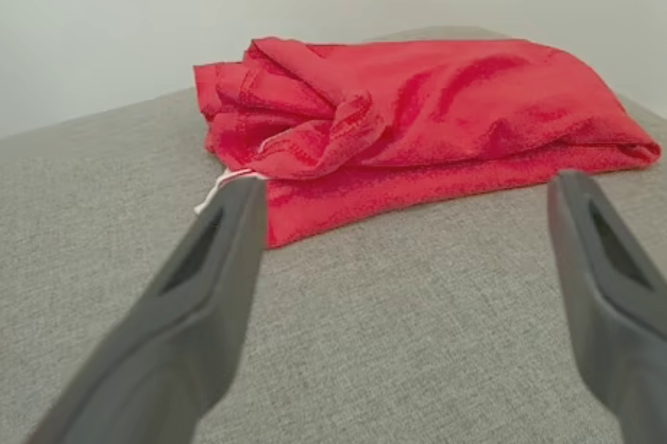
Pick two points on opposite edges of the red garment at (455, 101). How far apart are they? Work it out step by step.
Physical span ≈ 19.6 cm
Edge pixels: (216, 154), (593, 72)
Span in the image = √((593 - 216)² + (154 - 72)²) = 386 px
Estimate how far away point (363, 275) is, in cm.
28.1
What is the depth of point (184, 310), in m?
0.082
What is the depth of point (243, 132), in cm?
34.2
